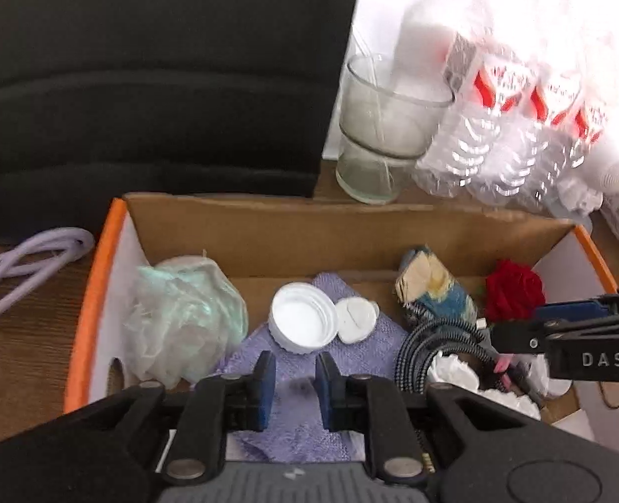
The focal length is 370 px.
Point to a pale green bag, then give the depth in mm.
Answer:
[183,313], 152 mm

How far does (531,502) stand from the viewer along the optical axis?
42 millimetres

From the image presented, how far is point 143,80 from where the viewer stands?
16.3cm

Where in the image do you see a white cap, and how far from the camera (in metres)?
[302, 315], 0.206 metres

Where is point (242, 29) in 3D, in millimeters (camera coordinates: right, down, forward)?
(-31, -105, 151)

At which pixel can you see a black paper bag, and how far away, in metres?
(137, 60), 0.155 metres

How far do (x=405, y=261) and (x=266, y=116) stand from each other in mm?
125

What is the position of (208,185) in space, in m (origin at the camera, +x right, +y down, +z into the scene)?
(-0.062, -0.041, 0.222)

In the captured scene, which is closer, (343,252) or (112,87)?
(112,87)

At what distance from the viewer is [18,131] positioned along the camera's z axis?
165mm

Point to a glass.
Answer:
(386, 130)

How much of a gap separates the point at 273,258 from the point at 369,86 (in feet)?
0.443

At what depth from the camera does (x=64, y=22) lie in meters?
0.128

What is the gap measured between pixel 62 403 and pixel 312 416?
142 millimetres

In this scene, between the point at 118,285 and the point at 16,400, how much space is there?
11.2 cm

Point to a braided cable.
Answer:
(436,338)

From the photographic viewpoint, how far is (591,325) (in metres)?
0.141

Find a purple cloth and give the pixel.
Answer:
[291, 423]

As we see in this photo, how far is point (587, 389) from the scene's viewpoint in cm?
21.2

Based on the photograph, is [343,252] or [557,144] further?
[557,144]

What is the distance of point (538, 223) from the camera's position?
0.780ft

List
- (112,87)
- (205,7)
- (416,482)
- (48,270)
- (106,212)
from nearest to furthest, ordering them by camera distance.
1. (416,482)
2. (205,7)
3. (112,87)
4. (48,270)
5. (106,212)

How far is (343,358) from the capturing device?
8.23 inches
